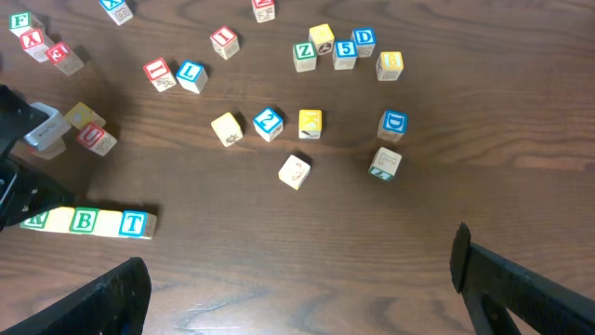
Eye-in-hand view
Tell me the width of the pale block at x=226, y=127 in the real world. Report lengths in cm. I'd put it at 3.2cm.
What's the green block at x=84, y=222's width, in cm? I'd say 2.9cm.
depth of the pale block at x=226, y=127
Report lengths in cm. I'd say 40.4cm.
